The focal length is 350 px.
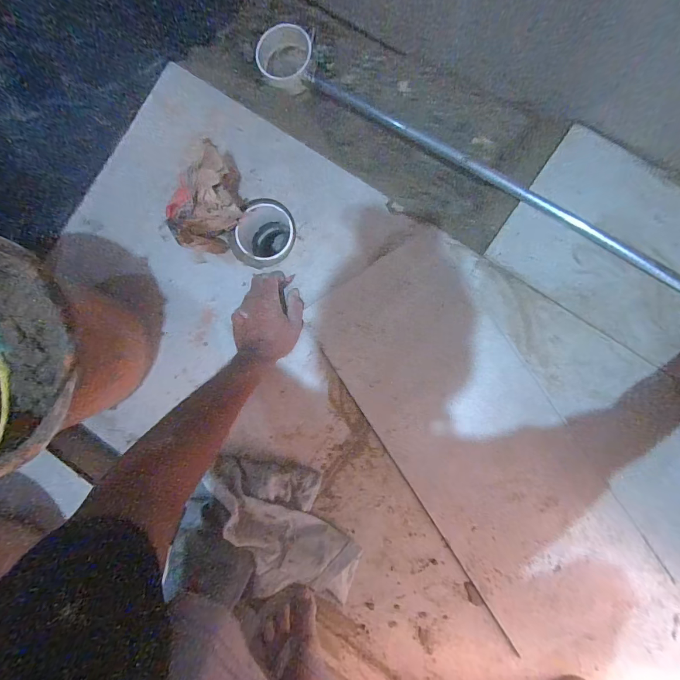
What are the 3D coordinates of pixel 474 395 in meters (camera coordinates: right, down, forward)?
(0.195, 0.080, 0.508)

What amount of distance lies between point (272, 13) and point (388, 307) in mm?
577

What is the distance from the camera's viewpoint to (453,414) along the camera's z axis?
50.9 centimetres

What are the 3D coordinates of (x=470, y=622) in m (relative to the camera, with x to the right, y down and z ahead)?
(0.193, 0.417, 0.515)

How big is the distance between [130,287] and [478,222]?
1.896 feet

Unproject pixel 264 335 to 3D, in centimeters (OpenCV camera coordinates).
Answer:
(-11.4, -0.8, 52.8)

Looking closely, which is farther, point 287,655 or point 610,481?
point 610,481

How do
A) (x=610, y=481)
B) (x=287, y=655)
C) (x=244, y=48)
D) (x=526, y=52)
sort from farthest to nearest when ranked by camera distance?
1. (x=244, y=48)
2. (x=526, y=52)
3. (x=610, y=481)
4. (x=287, y=655)

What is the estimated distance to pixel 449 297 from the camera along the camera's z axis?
513mm

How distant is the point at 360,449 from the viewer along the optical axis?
0.540 m

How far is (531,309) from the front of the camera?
51.6 cm

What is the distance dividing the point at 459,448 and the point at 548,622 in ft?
0.912

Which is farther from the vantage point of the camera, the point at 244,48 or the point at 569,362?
the point at 244,48

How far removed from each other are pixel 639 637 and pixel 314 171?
2.703 feet

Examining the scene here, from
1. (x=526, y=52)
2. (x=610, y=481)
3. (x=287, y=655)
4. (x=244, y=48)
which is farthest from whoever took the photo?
(x=244, y=48)

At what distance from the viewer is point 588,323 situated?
1.662 ft

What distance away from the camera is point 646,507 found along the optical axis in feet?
1.599

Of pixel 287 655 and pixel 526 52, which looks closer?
pixel 287 655

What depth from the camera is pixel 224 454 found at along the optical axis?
54.3 centimetres

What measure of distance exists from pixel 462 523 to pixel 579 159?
22.15 inches

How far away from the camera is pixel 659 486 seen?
48.2 cm

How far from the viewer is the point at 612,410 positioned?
0.493 meters

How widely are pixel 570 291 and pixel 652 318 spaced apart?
11.6 cm
